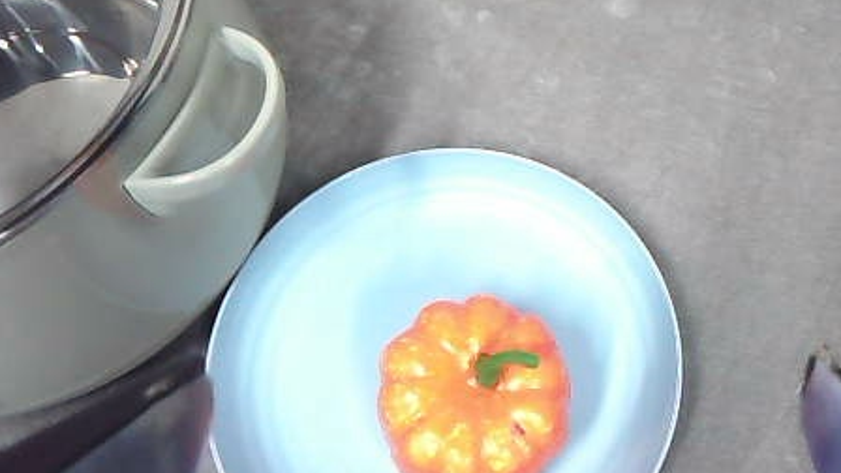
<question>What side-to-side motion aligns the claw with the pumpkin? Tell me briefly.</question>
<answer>Best guess: 0.5 inches to the left.</answer>
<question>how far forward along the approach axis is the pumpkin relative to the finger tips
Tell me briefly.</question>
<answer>Approximately 6.1 inches.</answer>
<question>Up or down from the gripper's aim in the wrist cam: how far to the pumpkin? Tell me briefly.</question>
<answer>Looks like 4.1 inches down.</answer>
